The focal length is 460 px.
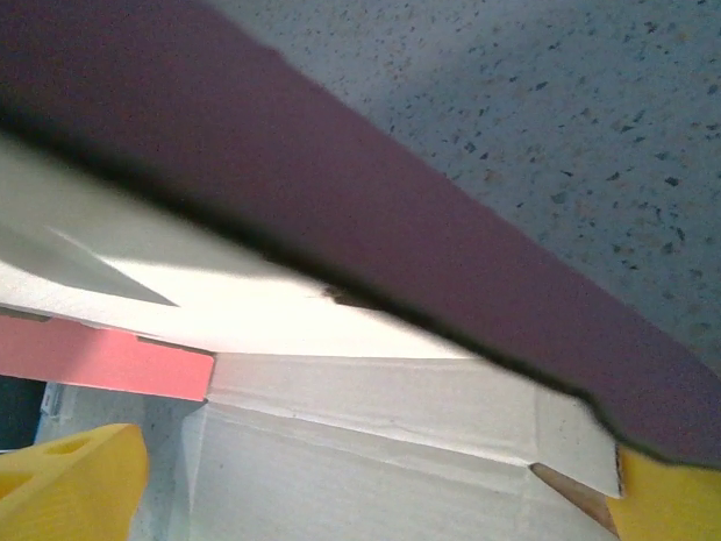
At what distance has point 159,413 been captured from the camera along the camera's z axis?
0.30 metres

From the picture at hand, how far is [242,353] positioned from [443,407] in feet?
0.43

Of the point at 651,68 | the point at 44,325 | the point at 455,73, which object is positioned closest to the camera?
the point at 651,68

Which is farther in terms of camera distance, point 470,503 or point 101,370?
point 101,370

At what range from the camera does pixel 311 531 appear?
0.17 metres

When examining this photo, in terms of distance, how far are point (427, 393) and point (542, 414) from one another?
0.04 meters

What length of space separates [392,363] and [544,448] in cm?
6.0

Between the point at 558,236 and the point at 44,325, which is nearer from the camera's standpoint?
the point at 558,236

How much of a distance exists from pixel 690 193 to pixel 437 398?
87mm

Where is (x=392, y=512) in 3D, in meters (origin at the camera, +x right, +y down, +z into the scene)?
(0.010, 0.078, 0.145)

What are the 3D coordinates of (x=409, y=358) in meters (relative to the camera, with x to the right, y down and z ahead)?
(0.017, 0.030, 0.154)

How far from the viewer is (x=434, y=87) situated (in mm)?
177

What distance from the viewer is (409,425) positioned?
0.15 m

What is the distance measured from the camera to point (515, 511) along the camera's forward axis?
11.7 cm

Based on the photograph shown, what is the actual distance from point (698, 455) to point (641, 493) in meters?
0.01

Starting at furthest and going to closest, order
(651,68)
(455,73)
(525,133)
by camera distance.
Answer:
(455,73) > (525,133) > (651,68)

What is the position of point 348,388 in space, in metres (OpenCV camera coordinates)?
(-0.005, 0.045, 0.174)

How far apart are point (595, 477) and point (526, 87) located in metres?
0.12

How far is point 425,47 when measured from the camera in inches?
7.35

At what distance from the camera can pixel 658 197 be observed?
109mm

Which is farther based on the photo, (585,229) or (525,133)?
(525,133)

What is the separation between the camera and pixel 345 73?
0.744 feet

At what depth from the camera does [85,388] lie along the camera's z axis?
45.7 cm
